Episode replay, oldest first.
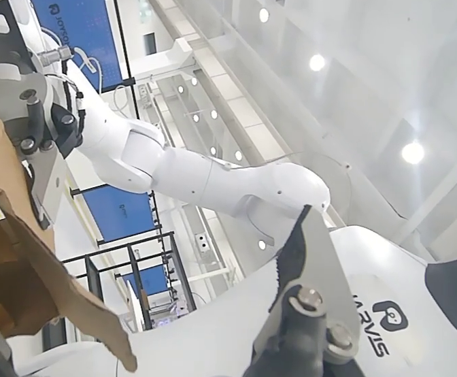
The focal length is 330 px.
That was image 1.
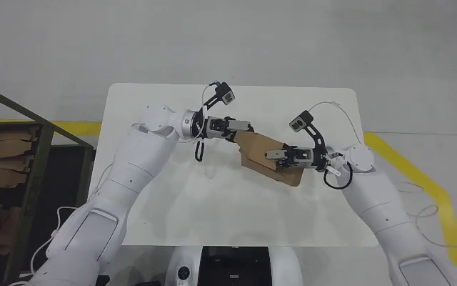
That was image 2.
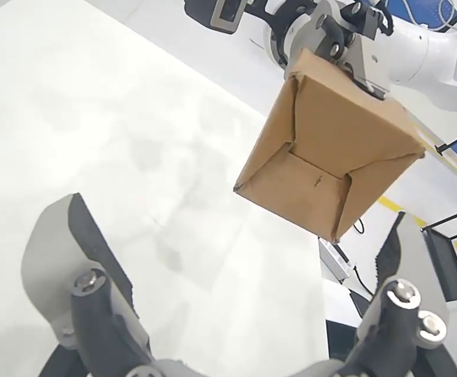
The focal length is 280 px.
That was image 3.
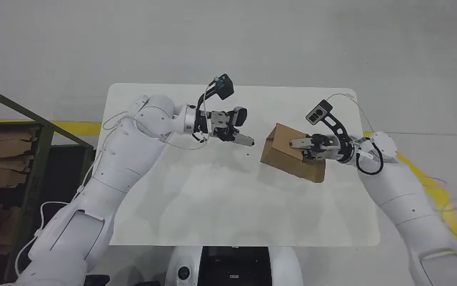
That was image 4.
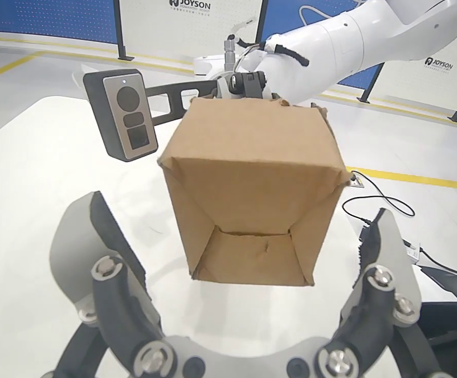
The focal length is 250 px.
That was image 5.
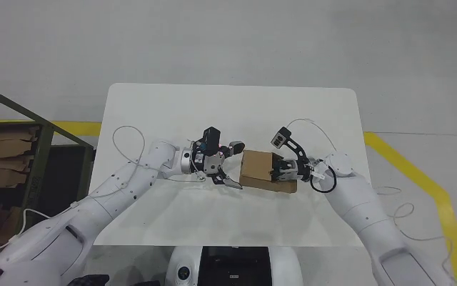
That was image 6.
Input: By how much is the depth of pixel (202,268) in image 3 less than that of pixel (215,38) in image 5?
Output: 2287 millimetres
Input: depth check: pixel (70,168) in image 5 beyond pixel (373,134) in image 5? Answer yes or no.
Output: no
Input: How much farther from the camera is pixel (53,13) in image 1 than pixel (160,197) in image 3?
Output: 2058 millimetres
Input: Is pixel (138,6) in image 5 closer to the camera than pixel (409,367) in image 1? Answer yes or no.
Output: no
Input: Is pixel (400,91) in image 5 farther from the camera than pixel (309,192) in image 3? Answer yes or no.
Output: yes
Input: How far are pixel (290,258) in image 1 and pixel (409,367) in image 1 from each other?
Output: about 332 millimetres
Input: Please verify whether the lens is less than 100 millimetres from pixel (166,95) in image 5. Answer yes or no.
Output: no
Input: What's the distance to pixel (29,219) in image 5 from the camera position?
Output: about 297 millimetres
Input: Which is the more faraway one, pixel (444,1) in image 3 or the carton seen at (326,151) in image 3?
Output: pixel (444,1) in image 3
